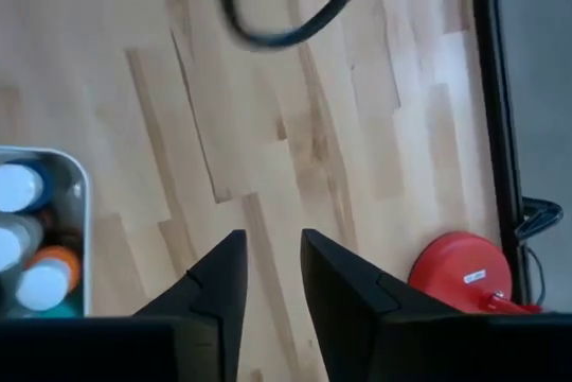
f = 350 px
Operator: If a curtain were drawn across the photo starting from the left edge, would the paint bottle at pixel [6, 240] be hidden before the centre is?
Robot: yes
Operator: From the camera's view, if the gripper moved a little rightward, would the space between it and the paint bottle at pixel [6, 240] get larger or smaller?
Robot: larger
